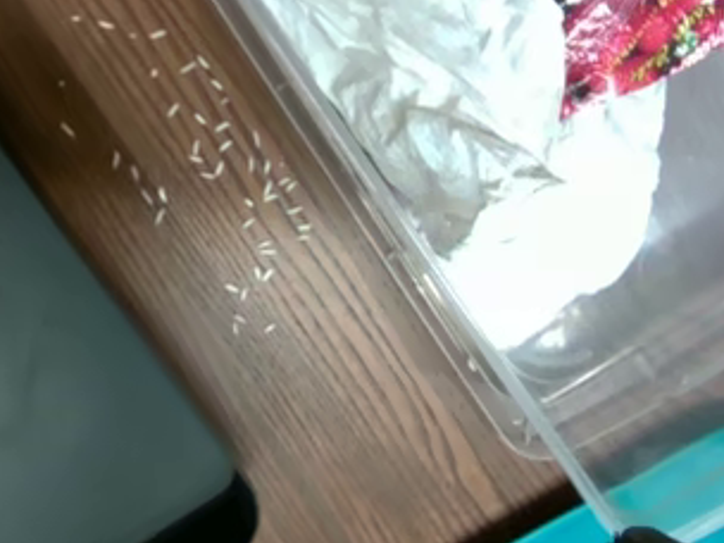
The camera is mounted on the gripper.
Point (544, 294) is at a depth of 0.331 metres.
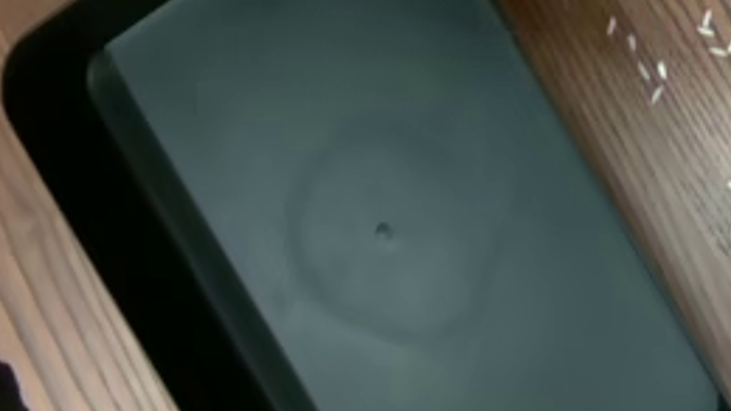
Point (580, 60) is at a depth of 0.331 metres.
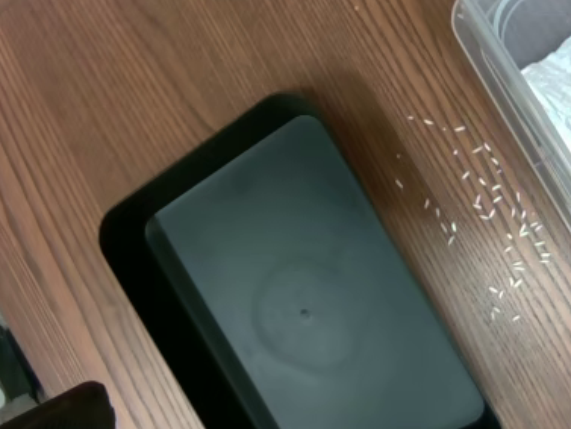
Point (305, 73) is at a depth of 0.354 metres.
